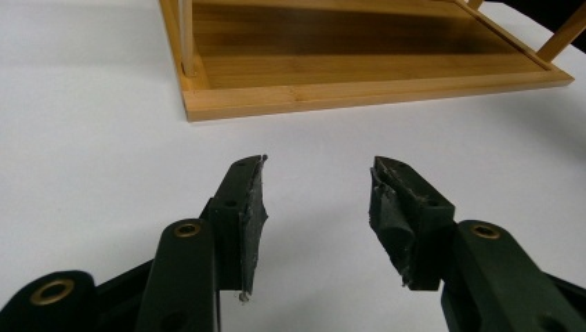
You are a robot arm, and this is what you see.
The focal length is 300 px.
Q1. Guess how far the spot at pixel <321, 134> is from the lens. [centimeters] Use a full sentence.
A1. From the lens, the spot at pixel <321, 134> is about 21.9 cm away.

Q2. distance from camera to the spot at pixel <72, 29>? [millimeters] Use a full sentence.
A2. The range from the camera to the spot at pixel <72, 29> is 230 mm.

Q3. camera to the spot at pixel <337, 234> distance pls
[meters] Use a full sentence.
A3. The estimated depth of the spot at pixel <337, 234> from the camera is 0.171 m.

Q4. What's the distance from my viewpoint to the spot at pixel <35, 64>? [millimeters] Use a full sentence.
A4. The camera sees the spot at pixel <35, 64> at a depth of 199 mm.

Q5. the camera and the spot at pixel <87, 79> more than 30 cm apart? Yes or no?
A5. no

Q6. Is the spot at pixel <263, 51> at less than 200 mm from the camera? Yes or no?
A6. no

